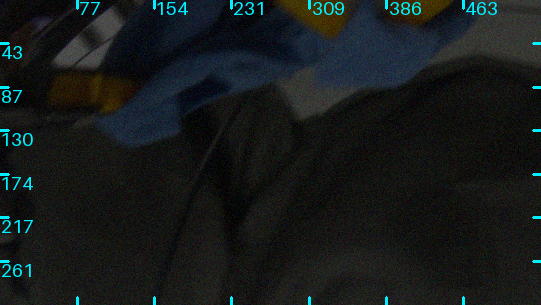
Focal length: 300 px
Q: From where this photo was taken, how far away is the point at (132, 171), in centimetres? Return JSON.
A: {"result_cm": 113.3}
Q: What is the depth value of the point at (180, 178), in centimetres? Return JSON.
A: {"result_cm": 128.3}
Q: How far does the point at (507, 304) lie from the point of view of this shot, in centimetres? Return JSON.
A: {"result_cm": 52.4}
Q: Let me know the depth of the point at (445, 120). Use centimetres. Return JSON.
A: {"result_cm": 96.9}
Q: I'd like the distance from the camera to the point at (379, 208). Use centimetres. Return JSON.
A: {"result_cm": 92.7}
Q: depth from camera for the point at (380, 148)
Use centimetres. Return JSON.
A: {"result_cm": 107.5}
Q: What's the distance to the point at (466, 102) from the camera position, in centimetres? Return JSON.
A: {"result_cm": 97.1}
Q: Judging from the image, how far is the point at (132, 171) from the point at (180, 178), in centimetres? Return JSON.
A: {"result_cm": 23.5}
